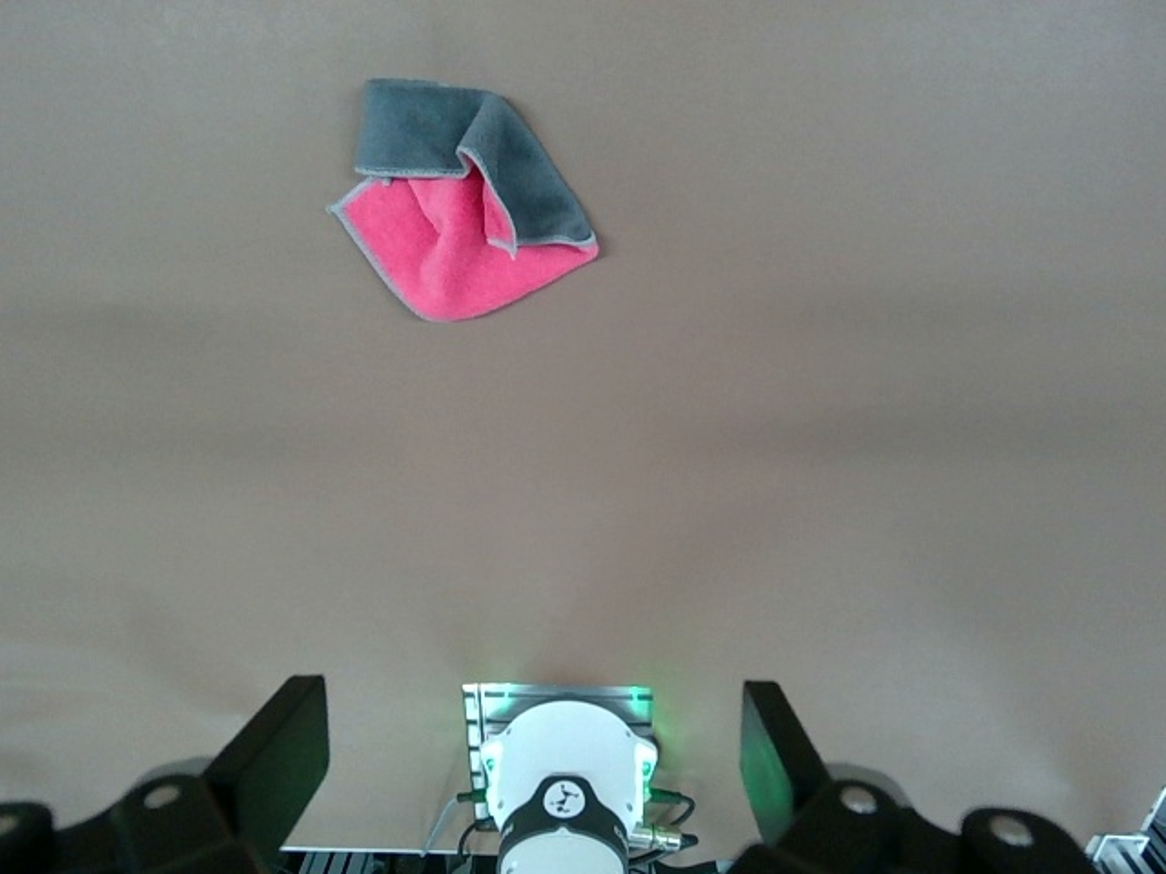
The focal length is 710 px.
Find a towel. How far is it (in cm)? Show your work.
Position in the image: (463, 217)
Edges: (372, 80), (516, 299)
Size in pixels = √((516 − 372)² + (299 − 80)²) = 262 px
True size ≈ 17.8 cm
Distance from the camera = focal length × true size ÷ size in pixels = 710 × 17.8 ÷ 262 = 48.2 cm
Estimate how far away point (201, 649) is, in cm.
71.5
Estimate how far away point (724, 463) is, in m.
0.616
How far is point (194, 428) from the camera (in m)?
0.611
